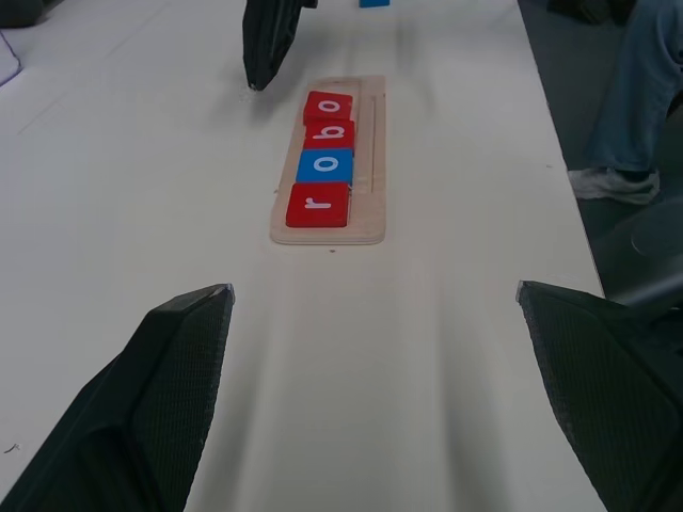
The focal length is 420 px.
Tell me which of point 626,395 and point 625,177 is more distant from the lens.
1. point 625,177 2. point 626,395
1
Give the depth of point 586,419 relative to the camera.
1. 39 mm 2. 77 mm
2
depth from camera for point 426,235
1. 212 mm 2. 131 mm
1
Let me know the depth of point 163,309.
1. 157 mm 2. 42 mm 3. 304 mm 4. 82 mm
4
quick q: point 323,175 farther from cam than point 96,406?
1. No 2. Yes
2
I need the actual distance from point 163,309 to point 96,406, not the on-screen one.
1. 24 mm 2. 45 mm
1
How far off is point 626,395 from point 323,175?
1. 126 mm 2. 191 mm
2
